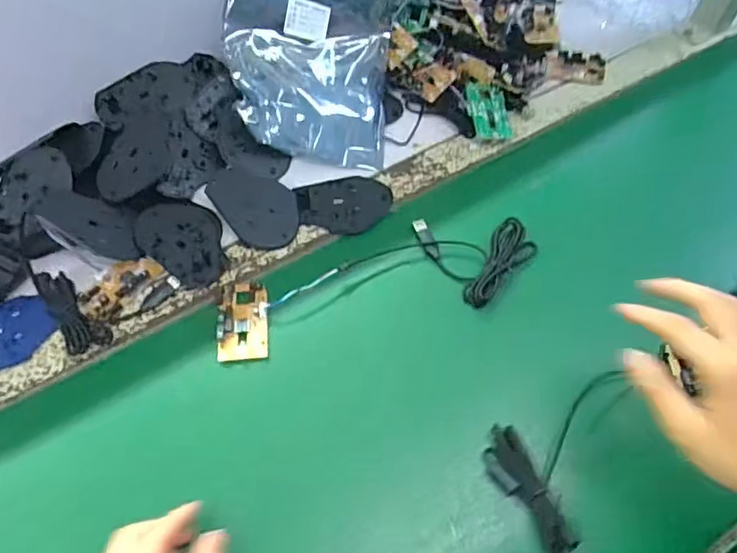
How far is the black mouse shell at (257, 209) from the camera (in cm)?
58.6
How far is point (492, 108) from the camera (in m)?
0.653
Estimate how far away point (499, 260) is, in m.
0.531
